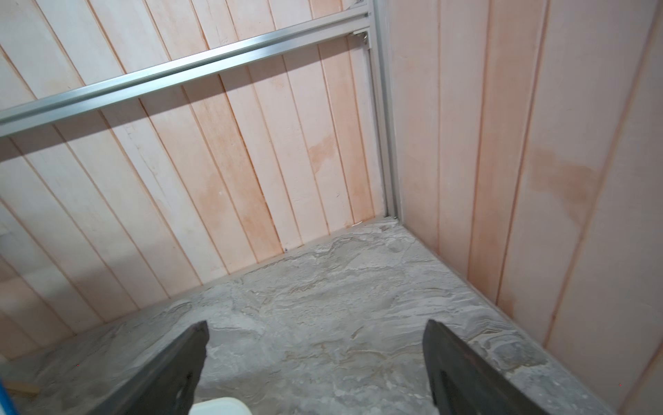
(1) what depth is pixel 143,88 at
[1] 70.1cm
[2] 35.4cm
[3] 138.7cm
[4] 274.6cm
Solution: 2
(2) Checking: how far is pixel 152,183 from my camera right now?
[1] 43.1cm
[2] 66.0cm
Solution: 1
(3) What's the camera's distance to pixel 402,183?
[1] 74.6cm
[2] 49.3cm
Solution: 2
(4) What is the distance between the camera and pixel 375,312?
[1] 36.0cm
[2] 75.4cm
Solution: 1
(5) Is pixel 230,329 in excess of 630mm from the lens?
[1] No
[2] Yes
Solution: 1
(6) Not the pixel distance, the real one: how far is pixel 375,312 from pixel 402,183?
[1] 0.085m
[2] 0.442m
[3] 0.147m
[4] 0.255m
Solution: 4
